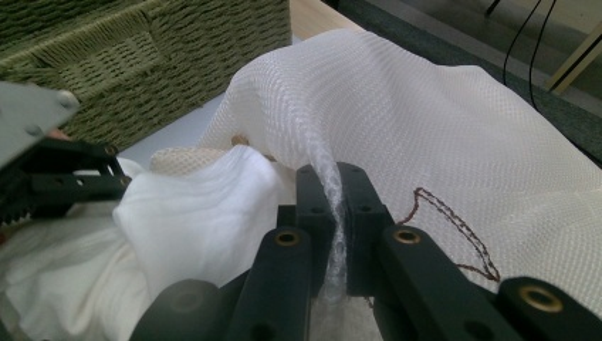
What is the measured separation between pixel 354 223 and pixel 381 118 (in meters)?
0.118

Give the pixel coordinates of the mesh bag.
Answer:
(426, 121)

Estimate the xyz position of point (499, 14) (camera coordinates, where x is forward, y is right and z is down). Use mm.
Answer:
(1502, 974, -760)

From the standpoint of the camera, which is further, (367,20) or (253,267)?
(367,20)

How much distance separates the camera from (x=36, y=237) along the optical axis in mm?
151

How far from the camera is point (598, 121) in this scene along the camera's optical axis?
3.780 feet

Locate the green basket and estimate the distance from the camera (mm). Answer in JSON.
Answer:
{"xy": [142, 64], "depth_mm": 276}

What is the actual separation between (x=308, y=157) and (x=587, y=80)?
1660 mm

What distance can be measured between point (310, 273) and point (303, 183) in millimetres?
36

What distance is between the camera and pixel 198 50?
30.2 centimetres

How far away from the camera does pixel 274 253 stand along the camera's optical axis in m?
0.065

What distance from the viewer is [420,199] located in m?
0.183

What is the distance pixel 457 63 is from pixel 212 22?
1346 millimetres

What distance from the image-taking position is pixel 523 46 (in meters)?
1.352

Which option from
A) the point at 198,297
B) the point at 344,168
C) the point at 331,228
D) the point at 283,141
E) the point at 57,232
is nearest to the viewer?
the point at 198,297

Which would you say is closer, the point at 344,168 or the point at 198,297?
the point at 198,297

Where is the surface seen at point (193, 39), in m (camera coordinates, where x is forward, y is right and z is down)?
(0.291, -0.101, -0.124)

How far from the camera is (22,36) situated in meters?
0.404

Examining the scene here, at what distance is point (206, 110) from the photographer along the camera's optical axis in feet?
1.133
